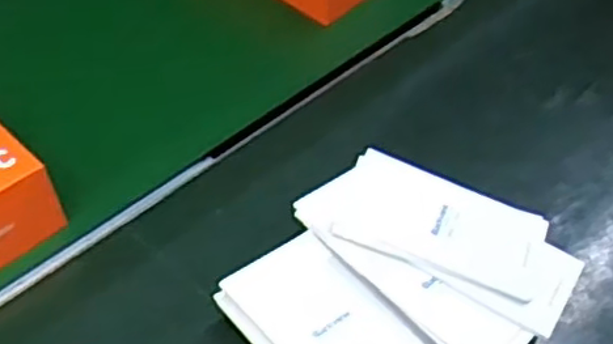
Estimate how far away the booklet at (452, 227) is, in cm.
46.1
